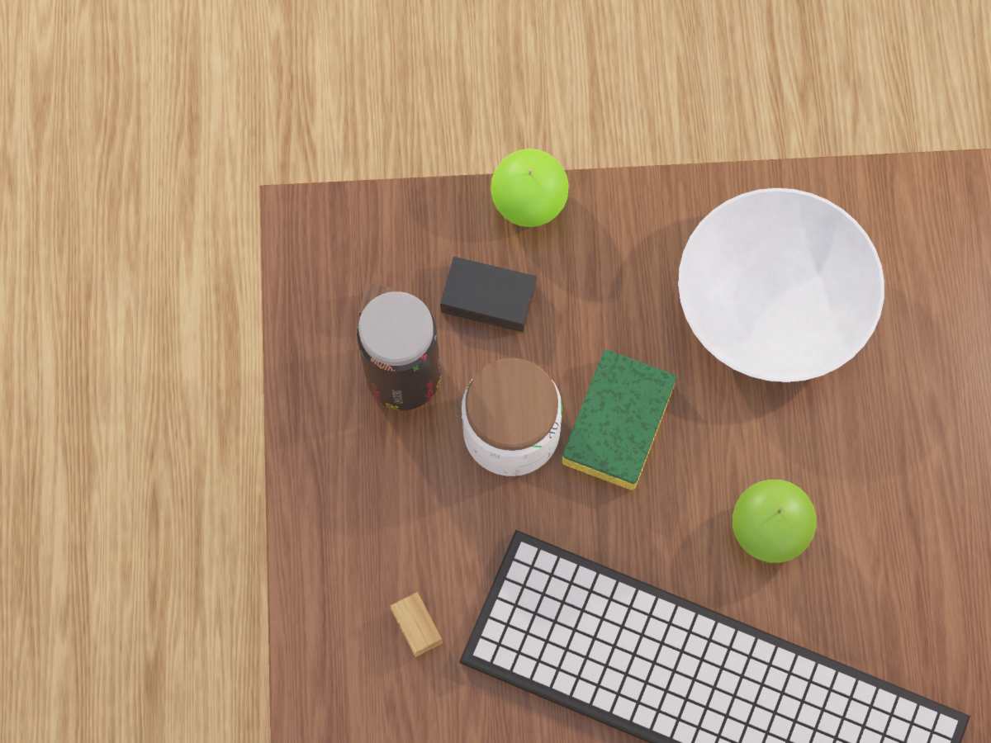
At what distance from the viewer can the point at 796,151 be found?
278.9cm

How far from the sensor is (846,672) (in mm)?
1850

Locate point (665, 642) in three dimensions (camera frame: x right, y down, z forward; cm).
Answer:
(15.1, 24.1, 185.6)

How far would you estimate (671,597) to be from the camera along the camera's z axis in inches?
73.67

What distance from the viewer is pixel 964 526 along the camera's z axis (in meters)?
1.90

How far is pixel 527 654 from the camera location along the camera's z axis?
1854 millimetres

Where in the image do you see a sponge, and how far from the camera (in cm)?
[618,419], 190.4 cm

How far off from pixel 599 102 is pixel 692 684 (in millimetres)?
1157

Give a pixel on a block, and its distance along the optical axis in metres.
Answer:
(488,294), 1.946 metres

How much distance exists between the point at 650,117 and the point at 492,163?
222mm

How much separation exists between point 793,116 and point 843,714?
45.81 inches

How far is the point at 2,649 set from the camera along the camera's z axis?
102.25 inches

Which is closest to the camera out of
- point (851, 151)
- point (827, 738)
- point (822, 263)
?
point (827, 738)

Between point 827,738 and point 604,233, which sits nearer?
point 827,738

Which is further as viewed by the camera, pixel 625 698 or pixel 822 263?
pixel 822 263

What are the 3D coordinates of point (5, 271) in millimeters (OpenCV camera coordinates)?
(-644, -132, 2746)

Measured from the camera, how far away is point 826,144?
2792mm

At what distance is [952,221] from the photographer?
6.533 feet

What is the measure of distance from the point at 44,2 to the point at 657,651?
1.47 metres
